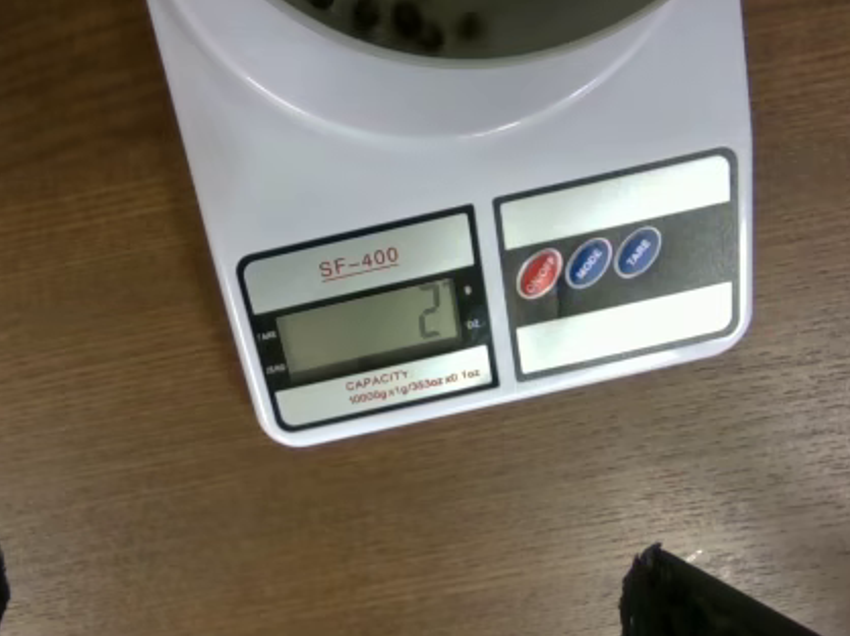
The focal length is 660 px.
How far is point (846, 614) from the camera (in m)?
0.234
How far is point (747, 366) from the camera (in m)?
0.216
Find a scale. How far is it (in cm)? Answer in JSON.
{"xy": [476, 196], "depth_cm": 18.2}
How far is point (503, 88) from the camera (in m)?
0.169
